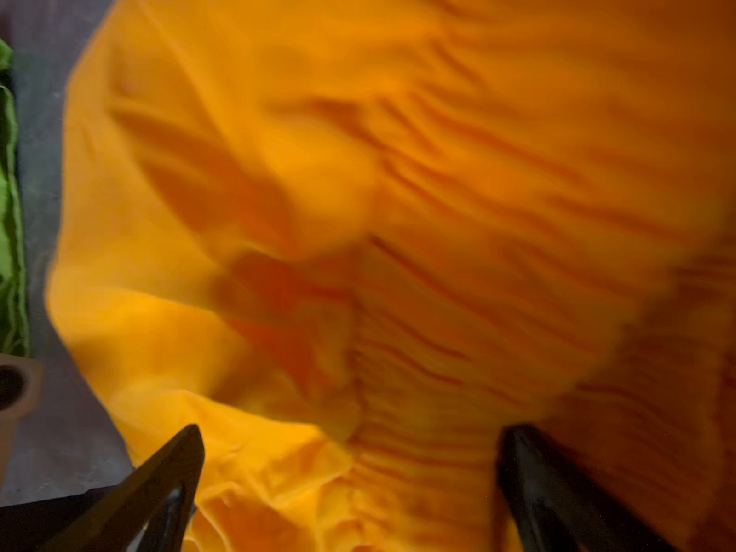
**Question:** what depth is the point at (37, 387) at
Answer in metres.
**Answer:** Roughly 0.17 metres

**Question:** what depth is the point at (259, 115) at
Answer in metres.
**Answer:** Roughly 0.09 metres

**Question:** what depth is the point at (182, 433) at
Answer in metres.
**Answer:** Roughly 0.09 metres

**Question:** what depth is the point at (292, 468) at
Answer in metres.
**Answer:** Roughly 0.12 metres

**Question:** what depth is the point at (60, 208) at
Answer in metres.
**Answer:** Roughly 0.22 metres

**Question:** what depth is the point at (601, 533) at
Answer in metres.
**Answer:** Roughly 0.06 metres

